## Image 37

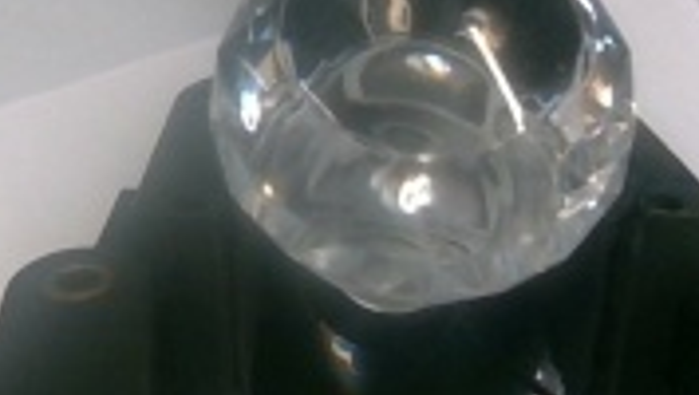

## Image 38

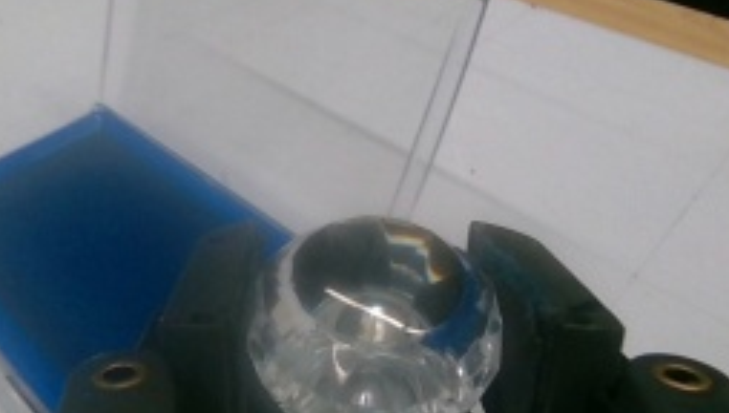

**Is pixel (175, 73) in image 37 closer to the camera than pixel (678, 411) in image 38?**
no

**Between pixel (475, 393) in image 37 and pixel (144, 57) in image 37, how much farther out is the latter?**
5.4 cm

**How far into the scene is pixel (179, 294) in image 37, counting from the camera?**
7.6 cm

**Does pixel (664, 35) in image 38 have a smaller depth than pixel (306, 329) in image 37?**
no

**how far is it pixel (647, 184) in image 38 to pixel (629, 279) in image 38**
5.2 cm

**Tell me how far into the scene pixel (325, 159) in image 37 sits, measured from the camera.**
7.4 cm

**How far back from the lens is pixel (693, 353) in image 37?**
7.5 cm

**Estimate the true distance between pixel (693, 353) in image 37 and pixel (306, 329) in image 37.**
3.4 cm

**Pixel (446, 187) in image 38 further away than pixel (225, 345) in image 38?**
yes

